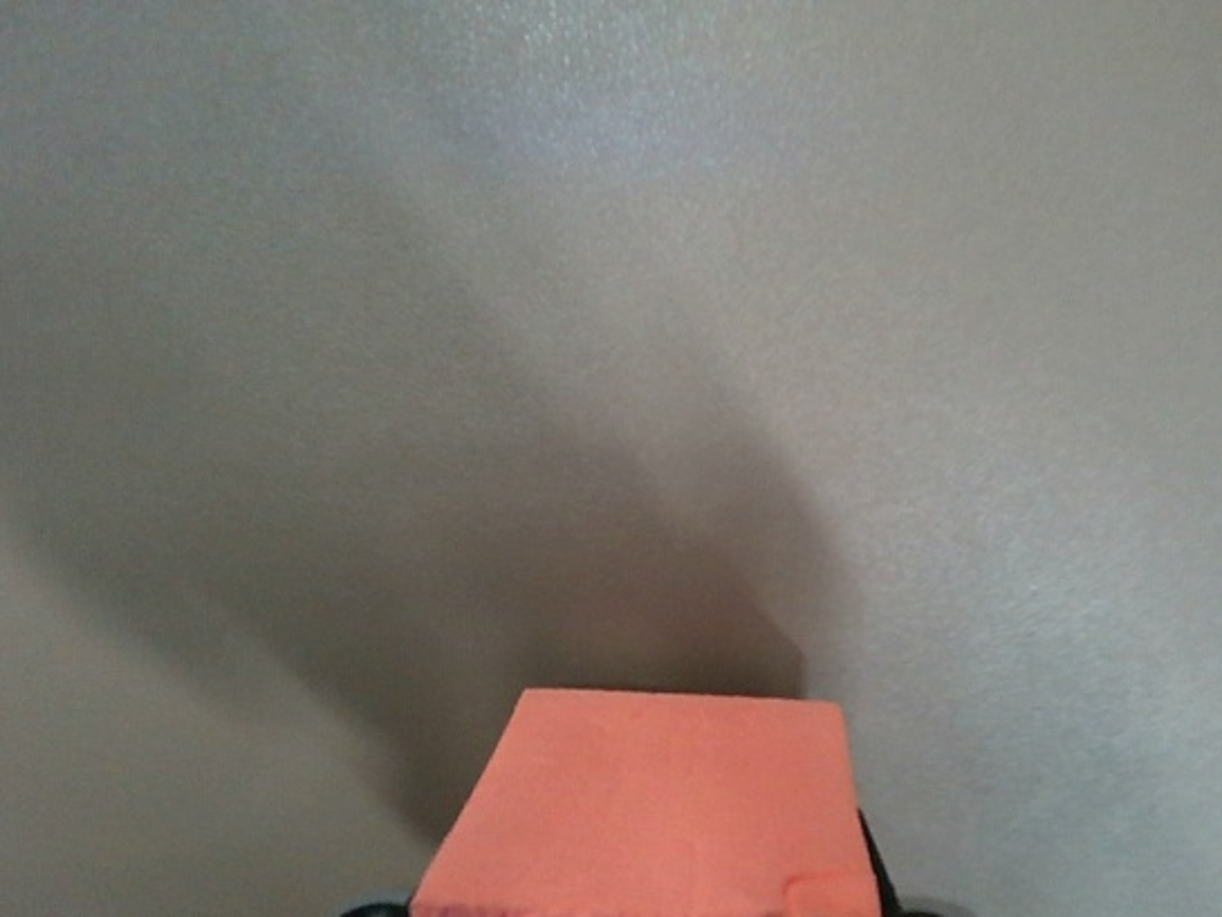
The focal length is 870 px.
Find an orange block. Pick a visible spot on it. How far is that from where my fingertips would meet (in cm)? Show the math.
Where the fingertips would meet: at (670, 876), depth: about 16.4 cm
Orange block: at (644, 897), depth: about 11.0 cm
Forward = object depth - fingertip depth = 11.0 - 16.4 = -5.4 cm
Right of the fingertips: about 0.0 cm
Down from the fingertips: about -1.8 cm
Straight-line distance = sqrt(forward^2 + right^2 + down^2) = sqrt((-5.4)^2 + 0.0^2 + (-1.8)^2) = 5.7 cm
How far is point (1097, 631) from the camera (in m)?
0.170
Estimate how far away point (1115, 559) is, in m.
0.166
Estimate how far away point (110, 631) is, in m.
0.167
